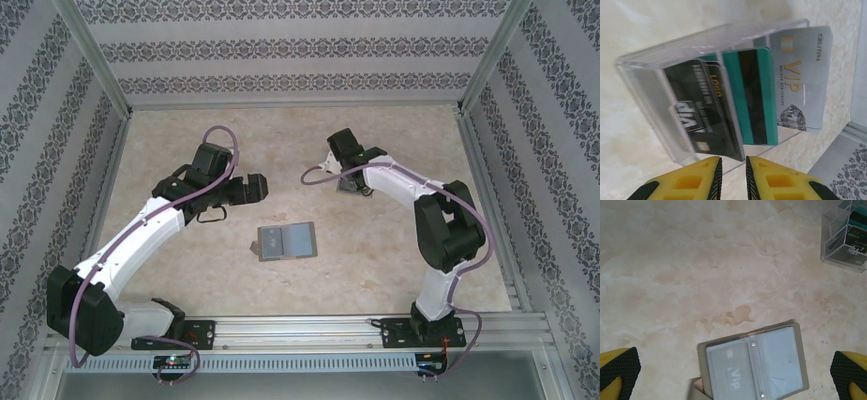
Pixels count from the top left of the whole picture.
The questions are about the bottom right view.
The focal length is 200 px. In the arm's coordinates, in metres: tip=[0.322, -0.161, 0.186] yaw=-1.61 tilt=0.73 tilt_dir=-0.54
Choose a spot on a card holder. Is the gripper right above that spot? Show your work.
Card holder: at (775, 331)
Where the gripper would land: (682, 335)
Offset right in the picture ≈ 0.133 m
Offset up in the picture ≈ 0.004 m
Picture right, in the arm's axes = (cos(yaw), sin(yaw)) = (cos(-1.61), sin(-1.61)) = (-0.039, -0.999)
Picture up, in the arm's axes = (-sin(yaw), cos(yaw)) = (0.999, -0.039)
Move = offset right · picture right + offset up · picture up = 0.133 · (-0.039, -0.999) + 0.004 · (0.999, -0.039) = (-0.001, -0.133) m
Target = tip + move = (0.322, -0.161) + (-0.001, -0.133) = (0.321, -0.294) m
Distance to move = √((-0.001)² + (-0.133)²) = 0.133 m
Lined up (within 0.02 m)? 0.133 ≥ 0.02, so no
